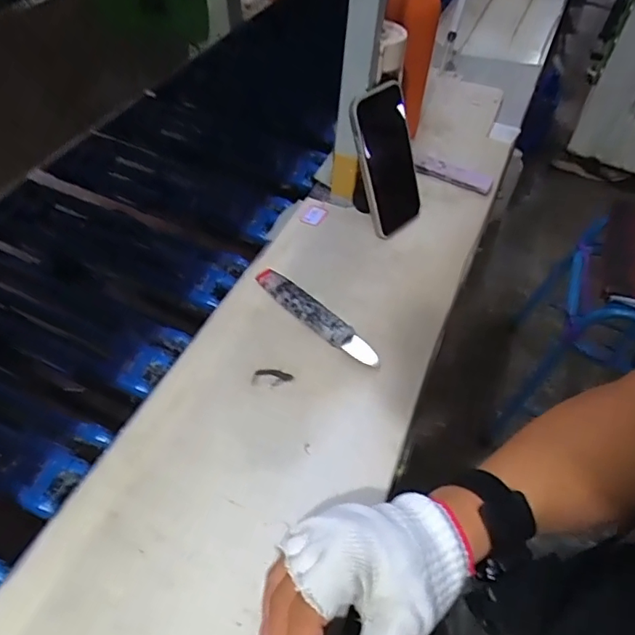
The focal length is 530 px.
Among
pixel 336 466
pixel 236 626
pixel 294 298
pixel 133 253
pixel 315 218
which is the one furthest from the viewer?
pixel 133 253

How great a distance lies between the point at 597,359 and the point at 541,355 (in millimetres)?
362

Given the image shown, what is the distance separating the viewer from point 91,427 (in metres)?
0.536

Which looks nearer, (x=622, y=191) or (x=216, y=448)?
(x=216, y=448)

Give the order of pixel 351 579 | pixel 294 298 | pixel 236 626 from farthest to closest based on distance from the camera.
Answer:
pixel 294 298, pixel 236 626, pixel 351 579

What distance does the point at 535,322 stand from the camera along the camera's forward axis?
141.4 centimetres

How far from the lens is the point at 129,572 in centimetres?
39.1

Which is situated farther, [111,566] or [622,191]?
[622,191]

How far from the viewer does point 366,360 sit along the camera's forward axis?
0.517 metres

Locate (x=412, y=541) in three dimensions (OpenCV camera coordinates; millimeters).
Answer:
(58, 137, 326)

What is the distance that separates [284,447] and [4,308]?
17.41 inches

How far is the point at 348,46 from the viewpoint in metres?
0.550

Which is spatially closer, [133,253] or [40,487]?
[40,487]

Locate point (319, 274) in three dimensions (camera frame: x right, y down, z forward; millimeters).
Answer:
(2, -46, 583)

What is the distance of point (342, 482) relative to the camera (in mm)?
449

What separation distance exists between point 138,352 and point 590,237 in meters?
1.013

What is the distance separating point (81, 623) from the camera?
367 millimetres

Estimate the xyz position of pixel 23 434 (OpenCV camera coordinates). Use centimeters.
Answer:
(-29.0, 11.5, 52.6)

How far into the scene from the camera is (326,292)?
0.574 metres

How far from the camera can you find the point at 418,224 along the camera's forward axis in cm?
65.8

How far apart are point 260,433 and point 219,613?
0.469 ft

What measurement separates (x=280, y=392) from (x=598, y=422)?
263 mm

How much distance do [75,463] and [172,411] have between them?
122 mm
